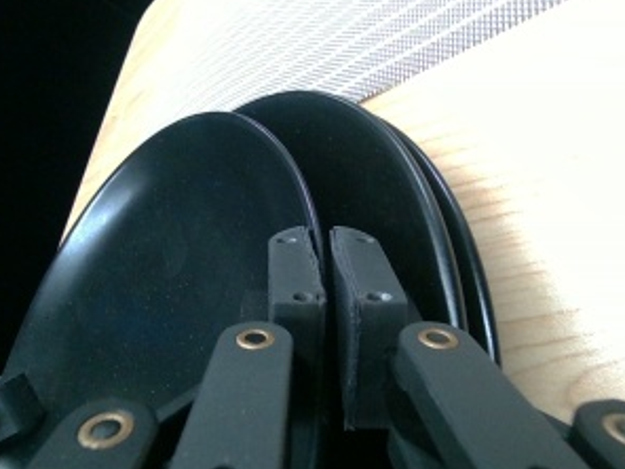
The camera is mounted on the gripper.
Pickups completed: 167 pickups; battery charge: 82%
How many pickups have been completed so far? So far, 167 pickups have been completed.
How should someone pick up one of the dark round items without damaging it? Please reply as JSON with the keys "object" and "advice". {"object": "dark plate", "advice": "Hold it firmly by the rim, lift it slowly, and avoid knocking it against the others."}
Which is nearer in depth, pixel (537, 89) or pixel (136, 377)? Pretty sure it's pixel (537, 89).
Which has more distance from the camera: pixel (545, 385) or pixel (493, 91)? The more distant is pixel (493, 91).
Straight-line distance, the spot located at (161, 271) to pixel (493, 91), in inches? Just about 5.7 in.
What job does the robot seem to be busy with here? Gripping or separating plates
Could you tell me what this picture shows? A dark two-fingered gripper reaches in among shiny black plates on a light wooden surface, with a woven mat behind them.
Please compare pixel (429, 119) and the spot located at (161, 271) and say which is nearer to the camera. Pixel (429, 119) sits closer.
